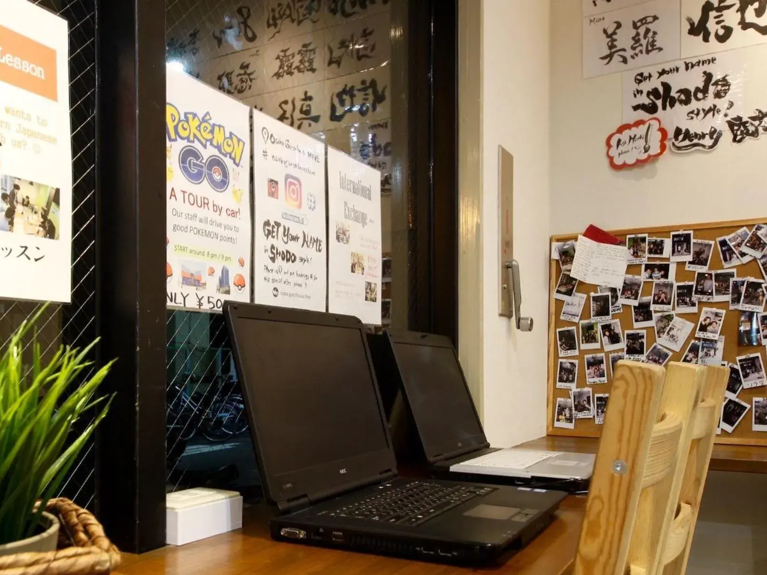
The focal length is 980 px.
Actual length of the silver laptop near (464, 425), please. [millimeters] 381 mm
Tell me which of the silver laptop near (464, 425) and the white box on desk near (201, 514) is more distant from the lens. the silver laptop
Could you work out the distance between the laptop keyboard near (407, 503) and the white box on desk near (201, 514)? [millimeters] 238 mm
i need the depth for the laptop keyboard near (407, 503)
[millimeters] 1131 mm
